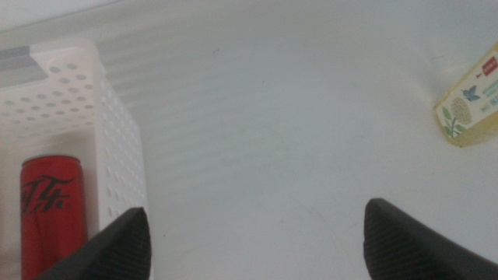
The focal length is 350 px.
which way to nudge the arm for the red can, left or right
Left, judging by the image.
Is the red can beyond where the jaws end up after a 30 centimetres advance along their pointing direction? Reply YES or NO.
NO
